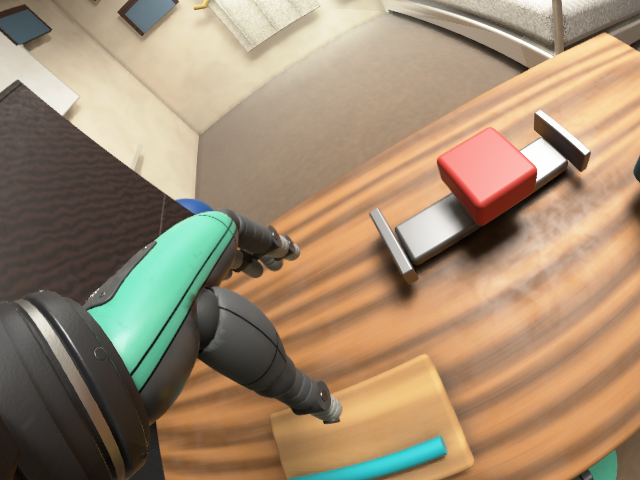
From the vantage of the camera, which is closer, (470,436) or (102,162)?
(470,436)

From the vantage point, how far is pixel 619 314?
198 mm

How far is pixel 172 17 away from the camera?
197.6 centimetres

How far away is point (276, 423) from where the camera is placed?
31.9cm

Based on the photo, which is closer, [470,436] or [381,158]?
[470,436]

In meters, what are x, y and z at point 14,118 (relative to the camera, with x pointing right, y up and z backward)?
(-1.012, 0.402, -0.532)

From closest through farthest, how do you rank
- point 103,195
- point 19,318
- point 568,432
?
point 19,318 < point 568,432 < point 103,195

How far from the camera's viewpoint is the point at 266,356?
0.102m

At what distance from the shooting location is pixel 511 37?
1154 millimetres

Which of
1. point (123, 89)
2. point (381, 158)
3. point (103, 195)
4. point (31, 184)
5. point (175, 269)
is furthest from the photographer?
point (123, 89)

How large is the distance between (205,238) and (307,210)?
0.393 m

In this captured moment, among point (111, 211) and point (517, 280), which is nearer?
point (517, 280)

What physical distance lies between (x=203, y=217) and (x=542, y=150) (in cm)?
40.8

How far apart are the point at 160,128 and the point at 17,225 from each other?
224.4cm

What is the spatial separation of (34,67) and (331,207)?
212.0cm

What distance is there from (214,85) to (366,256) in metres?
3.052

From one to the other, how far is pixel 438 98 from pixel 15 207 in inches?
79.73

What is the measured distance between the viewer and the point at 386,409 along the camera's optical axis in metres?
0.271

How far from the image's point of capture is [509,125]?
14.69 inches

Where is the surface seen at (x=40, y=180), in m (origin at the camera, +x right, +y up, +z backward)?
(-0.861, 0.183, -0.603)

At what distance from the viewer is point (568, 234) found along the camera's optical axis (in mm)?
269

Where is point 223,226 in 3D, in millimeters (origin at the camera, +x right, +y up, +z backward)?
(-41, 6, -121)

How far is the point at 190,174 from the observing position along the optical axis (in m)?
2.502
